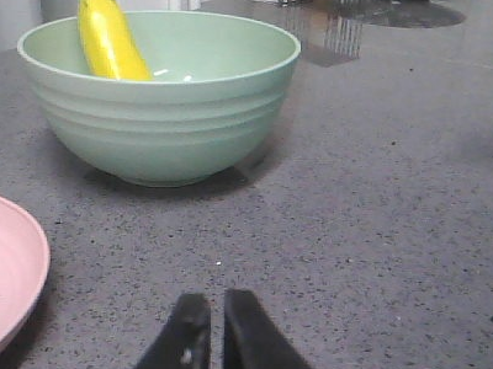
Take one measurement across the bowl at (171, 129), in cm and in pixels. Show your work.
Physical span ≈ 15.8 cm
Opposite edges: (37, 99), (282, 99)
Apparent span = 282 - 37 = 245 px
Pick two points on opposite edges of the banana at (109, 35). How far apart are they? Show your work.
Physical span ≈ 3.9 cm
Opposite edges: (83, 48), (129, 27)
Apparent span = sqrt((129 - 83)^2 + (48 - 27)^2) = 51 px
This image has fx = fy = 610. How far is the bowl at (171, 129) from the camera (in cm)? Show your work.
Depth = focal length * physical span / apparent span = 610 * 15.8 / 245 = 39.3 cm
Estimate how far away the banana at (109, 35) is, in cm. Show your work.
Depth = focal length * physical span / apparent span = 610 * 3.9 / 51 = 46.6 cm
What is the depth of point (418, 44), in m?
0.832
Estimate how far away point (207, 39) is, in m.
0.523
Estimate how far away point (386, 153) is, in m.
0.508
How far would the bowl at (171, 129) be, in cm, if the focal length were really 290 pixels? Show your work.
Depth = focal length * physical span / apparent span = 290 * 15.8 / 245 = 18.7 cm
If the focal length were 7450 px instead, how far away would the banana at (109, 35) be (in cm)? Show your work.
Depth = focal length * physical span / apparent span = 7450 * 3.9 / 51 = 569.7 cm
